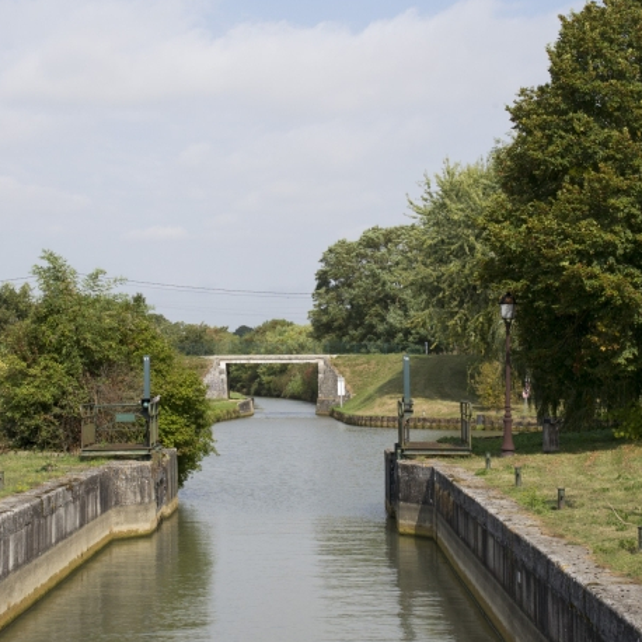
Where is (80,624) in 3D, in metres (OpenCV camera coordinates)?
(-3.84, 4.84, 19.68)

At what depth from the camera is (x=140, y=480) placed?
2916 centimetres

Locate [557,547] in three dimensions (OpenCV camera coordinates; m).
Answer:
(2.90, 2.78, 14.95)

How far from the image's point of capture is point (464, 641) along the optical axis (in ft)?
59.3

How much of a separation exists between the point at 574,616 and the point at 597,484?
1047 centimetres

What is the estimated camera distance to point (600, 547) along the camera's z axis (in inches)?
583

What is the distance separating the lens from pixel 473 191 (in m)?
63.5

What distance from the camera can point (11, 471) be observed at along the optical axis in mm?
26804

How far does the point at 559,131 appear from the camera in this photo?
30297mm

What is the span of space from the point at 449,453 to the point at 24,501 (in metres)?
13.2

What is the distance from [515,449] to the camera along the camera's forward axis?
33091mm

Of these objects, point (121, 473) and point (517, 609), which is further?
point (121, 473)

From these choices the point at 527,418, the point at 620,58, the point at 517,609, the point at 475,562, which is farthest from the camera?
the point at 527,418

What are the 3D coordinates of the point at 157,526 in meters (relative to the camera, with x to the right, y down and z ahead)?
(-4.04, 5.08, 30.37)

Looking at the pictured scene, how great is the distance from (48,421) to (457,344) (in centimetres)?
4447

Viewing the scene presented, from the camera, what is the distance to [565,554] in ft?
47.1

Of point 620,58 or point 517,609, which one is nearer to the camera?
point 517,609

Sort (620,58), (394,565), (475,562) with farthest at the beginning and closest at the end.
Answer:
(620,58)
(394,565)
(475,562)

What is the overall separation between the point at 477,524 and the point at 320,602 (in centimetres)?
321

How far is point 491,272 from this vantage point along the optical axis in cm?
3123

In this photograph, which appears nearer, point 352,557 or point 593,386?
point 352,557

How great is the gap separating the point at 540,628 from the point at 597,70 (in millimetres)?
19628

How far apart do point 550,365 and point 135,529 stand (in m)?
11.3
